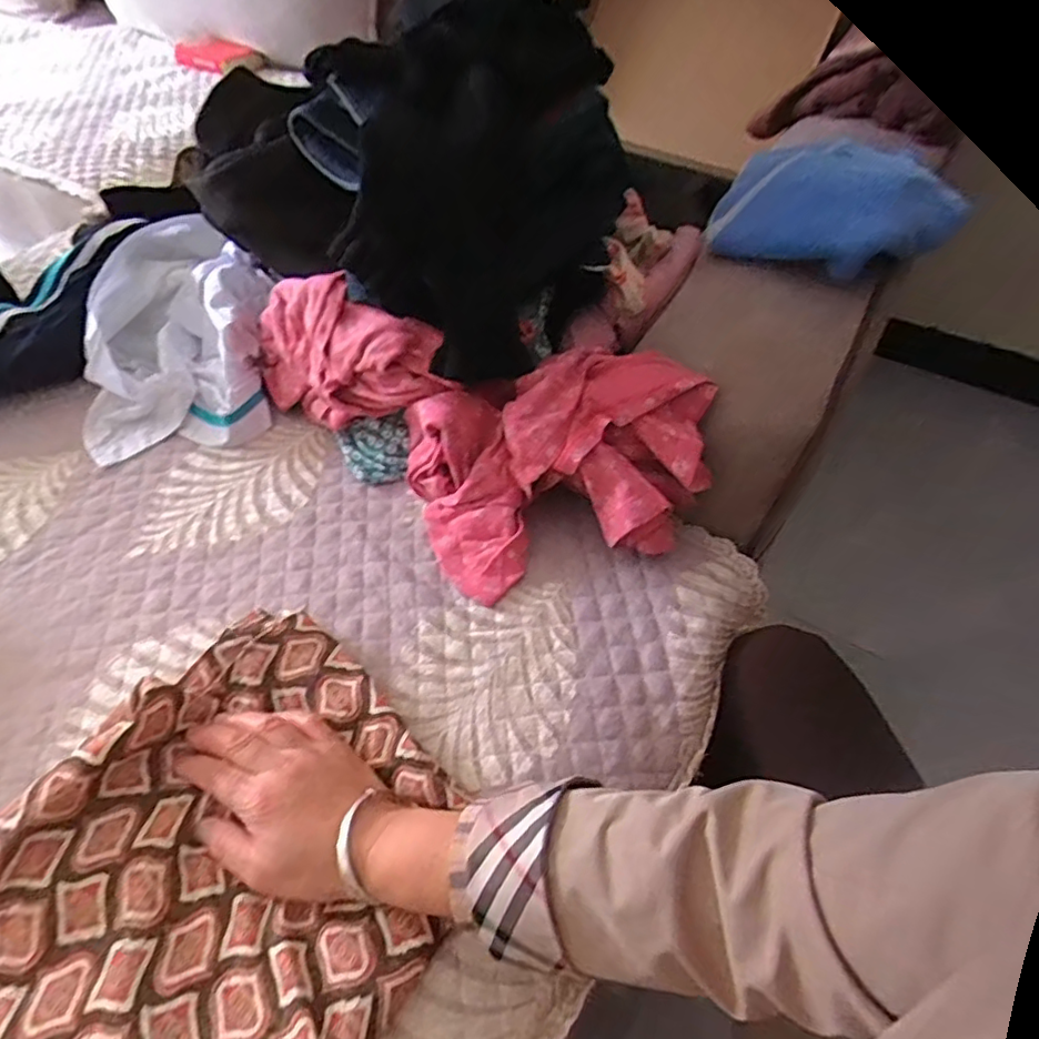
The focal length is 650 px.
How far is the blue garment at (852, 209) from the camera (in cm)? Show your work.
Opposite edges: (729, 186), (956, 232)
Actual size: about 22.1 cm
Size in the image = sqrt((956 - 729)^2 + (232 - 186)^2) = 232 px
Distance from the camera = focal length * actual size / size in the image = 650 * 22.1 / 232 = 61.9 cm
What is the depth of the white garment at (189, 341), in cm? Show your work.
Opposite edges: (192, 215), (194, 442)
Actual size: about 23.5 cm
Size in the image = sqrt((194 - 192)^2 + (442 - 215)^2) = 227 px
Distance from the camera = focal length * actual size / size in the image = 650 * 23.5 / 227 = 67.3 cm
